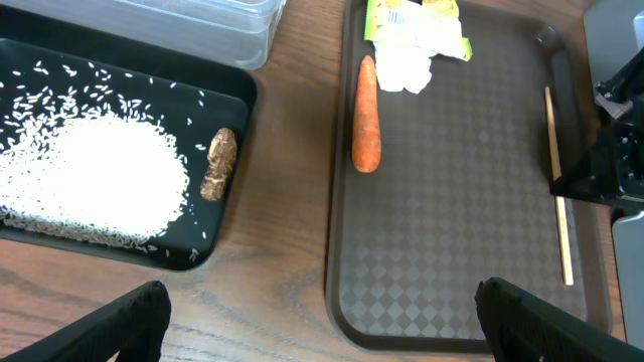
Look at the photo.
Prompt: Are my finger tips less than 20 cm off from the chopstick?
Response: no

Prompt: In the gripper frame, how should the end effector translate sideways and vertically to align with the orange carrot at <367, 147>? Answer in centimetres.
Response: right by 4 cm / down by 4 cm

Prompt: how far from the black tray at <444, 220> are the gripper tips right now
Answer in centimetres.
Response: around 28 cm

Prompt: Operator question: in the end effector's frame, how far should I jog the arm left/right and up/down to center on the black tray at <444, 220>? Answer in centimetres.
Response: right by 13 cm / down by 12 cm

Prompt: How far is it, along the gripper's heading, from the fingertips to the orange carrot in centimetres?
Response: around 23 cm

